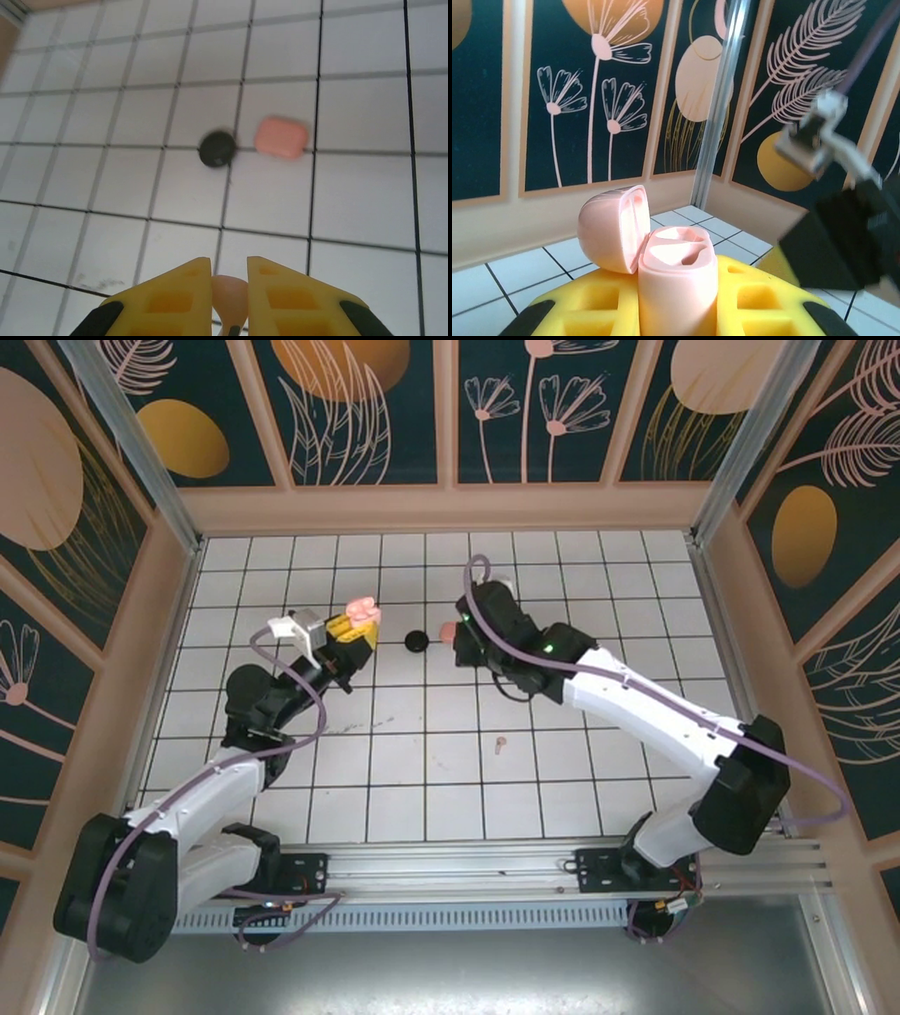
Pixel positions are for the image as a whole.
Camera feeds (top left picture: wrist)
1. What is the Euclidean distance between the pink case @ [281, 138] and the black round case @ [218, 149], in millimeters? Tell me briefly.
~77 millimeters
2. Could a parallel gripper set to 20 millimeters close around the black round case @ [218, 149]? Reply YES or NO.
NO
